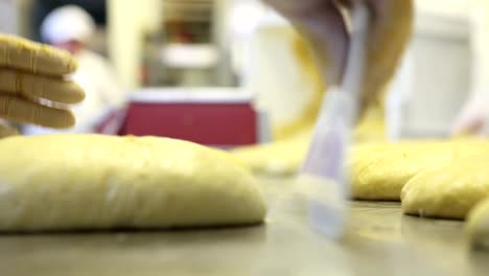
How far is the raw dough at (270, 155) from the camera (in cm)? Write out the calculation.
Opposite edges: (229, 152), (311, 132)
True size ≈ 12.7 cm
Size in the image = √((311 − 229)² + (152 − 132)²) = 84 px
Focal length ≈ 1110 px
Depth = focal length × true size / size in the image = 1110 × 12.7 / 84 = 167.8 cm
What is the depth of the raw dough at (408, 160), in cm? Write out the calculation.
Opposite edges: (351, 162), (488, 152)
True size ≈ 12.3 cm
Size in the image = √((488 − 351)² + (162 − 152)²) = 137 px
Depth = focal length × true size / size in the image = 1110 × 12.3 / 137 = 99.7 cm
